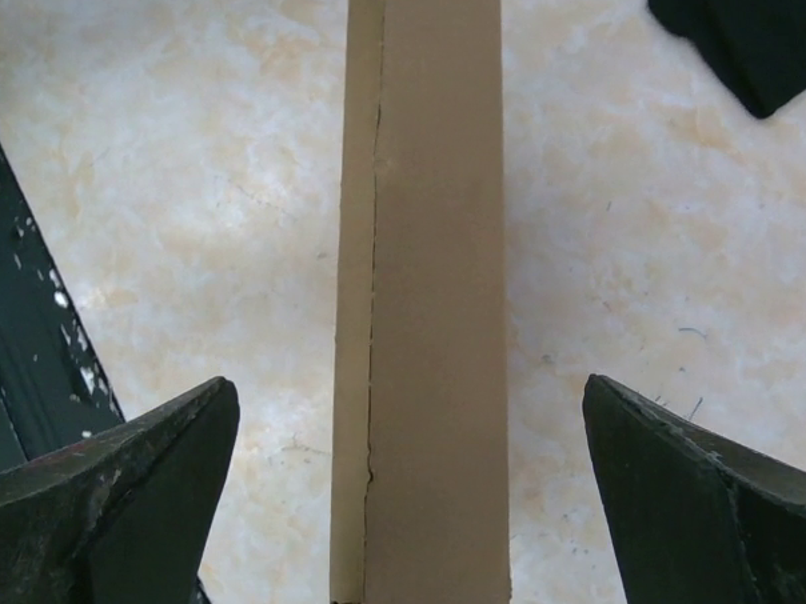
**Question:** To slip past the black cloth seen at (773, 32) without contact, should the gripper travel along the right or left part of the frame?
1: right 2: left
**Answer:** 2

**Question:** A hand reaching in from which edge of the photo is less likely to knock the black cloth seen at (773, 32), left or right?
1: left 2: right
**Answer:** 1

